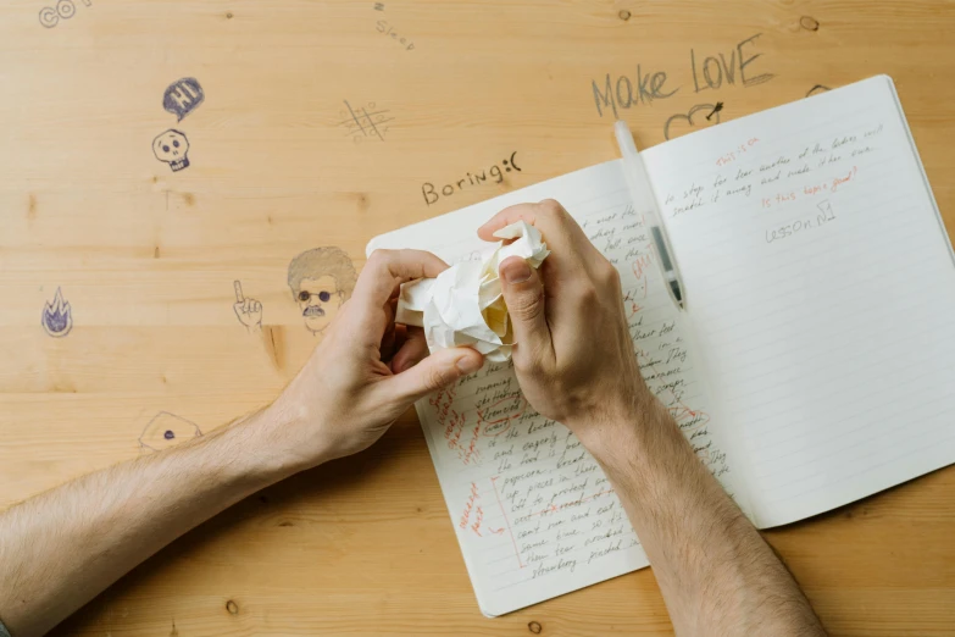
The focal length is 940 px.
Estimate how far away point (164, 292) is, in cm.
66.6
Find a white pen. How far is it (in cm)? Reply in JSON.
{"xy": [648, 210], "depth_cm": 67.0}
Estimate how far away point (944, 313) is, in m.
0.67
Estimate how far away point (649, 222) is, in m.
0.67
